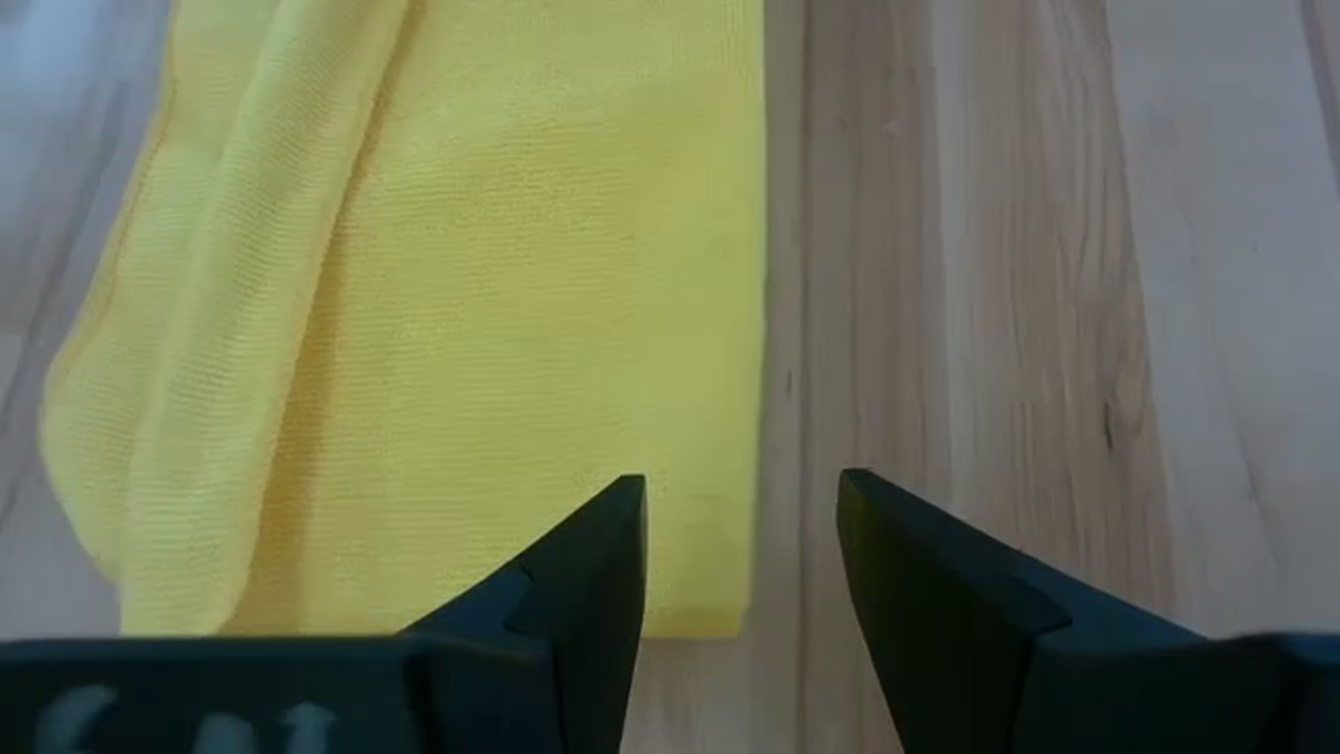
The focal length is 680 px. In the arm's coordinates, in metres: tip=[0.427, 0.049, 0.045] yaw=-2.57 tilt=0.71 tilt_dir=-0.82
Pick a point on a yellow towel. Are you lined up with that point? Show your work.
Yellow towel: at (421, 325)
Going straight down, the gripper lands at: (754, 536)
Gap right in the image ≈ -0.084 m
Gap up in the image ≈ 0.056 m
Image right, in the arm's axes = (cos(yaw), sin(yaw)) = (cos(-2.57), sin(-2.57)) = (-0.841, -0.541)
Image up, in the arm's axes = (-sin(yaw), cos(yaw)) = (0.541, -0.841)
Move = gap right × image right + gap up × image up = -0.084 × (-0.841, -0.541) + 0.056 × (0.541, -0.841) = (0.101, -0.002) m
Goal = tip + move = (0.427, 0.049) + (0.101, -0.002) = (0.528, 0.047) m
Length of the move = √(0.101² + (-0.002)²) = 0.101 m
Lined up (within 0.02 m)? 0.101 ≥ 0.02, so no
